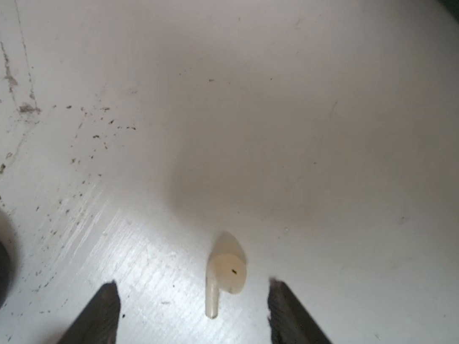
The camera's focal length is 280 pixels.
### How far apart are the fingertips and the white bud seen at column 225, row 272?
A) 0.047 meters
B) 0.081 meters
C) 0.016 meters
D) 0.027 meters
A) 0.047 meters

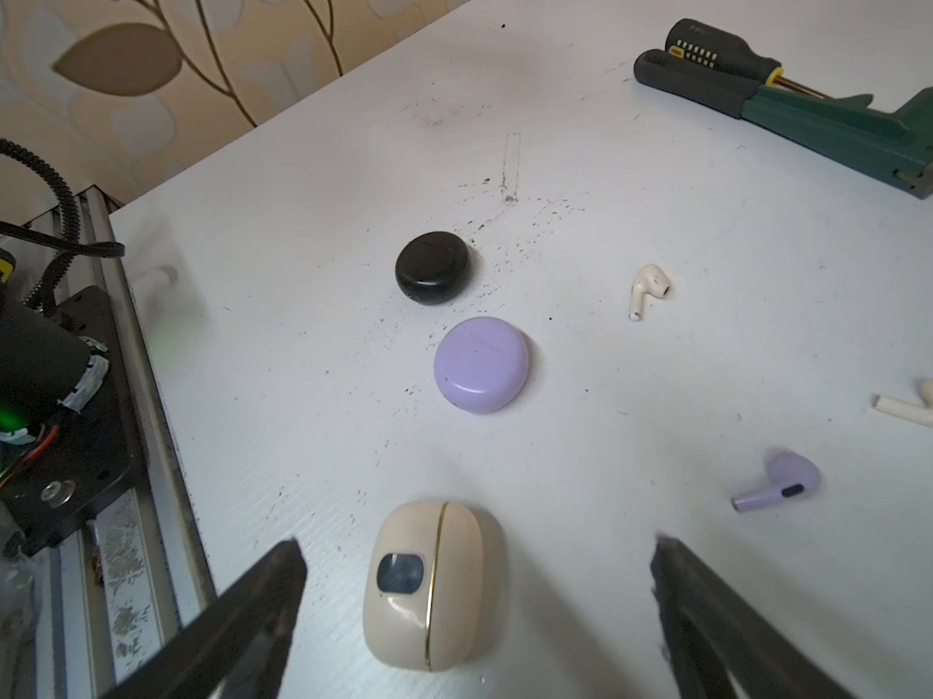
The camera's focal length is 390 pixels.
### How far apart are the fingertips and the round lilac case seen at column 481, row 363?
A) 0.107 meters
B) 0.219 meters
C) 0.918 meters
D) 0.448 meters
A) 0.107 meters

